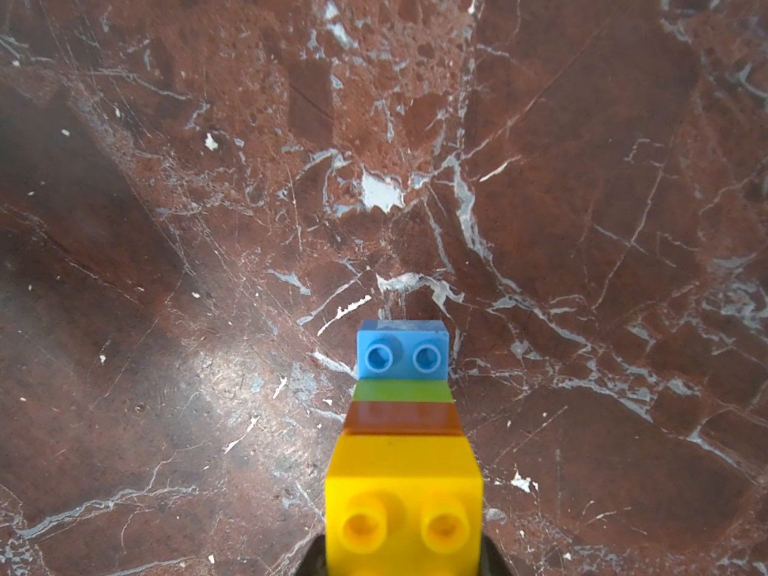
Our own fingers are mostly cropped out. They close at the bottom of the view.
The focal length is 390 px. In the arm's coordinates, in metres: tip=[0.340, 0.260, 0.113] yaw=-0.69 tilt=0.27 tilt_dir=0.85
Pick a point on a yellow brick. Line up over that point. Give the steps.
Yellow brick: pixel (402, 487)
Spot straight below the gripper: (401, 552)
Gap right in the image ≈ -0.001 m
Gap up in the image ≈ 0.024 m
Image right, in the arm's axes = (cos(yaw), sin(yaw)) = (cos(-0.69), sin(-0.69)) = (0.771, -0.637)
Image up, in the arm's axes = (-sin(yaw), cos(yaw)) = (0.637, 0.771)
Move = gap right * image right + gap up * image up = -0.001 * (0.771, -0.637) + 0.024 * (0.637, 0.771) = (0.015, 0.019) m
Target = tip + move = (0.340, 0.260) + (0.015, 0.019) = (0.355, 0.279) m
Length of the move = sqrt(0.015^2 + 0.019^2) = 0.024 m
Lined up before moving (within 0.02 m)? 0.024 >= 0.02, so no
